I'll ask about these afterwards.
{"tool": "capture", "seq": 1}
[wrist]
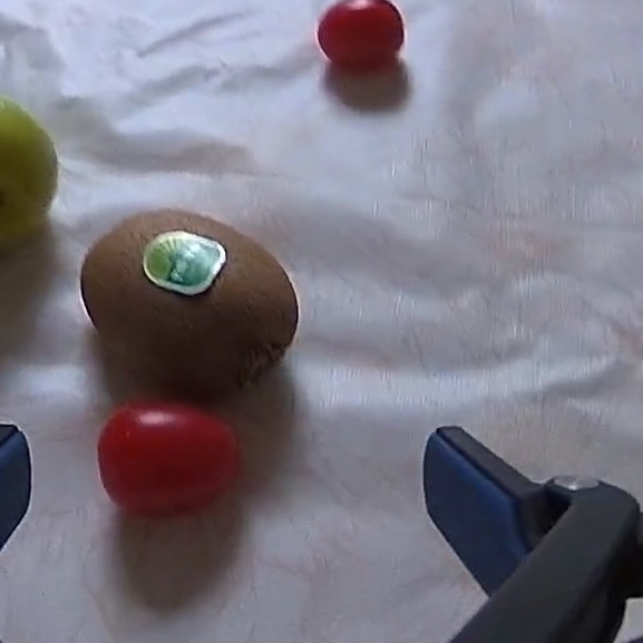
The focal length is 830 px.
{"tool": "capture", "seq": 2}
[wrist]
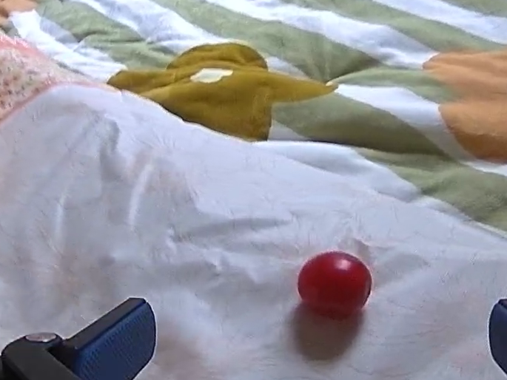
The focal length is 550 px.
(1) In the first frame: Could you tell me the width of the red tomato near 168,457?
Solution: 3.5 cm
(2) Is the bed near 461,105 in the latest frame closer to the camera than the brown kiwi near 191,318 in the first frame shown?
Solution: No
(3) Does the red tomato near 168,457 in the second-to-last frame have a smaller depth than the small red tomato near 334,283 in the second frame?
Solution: Yes
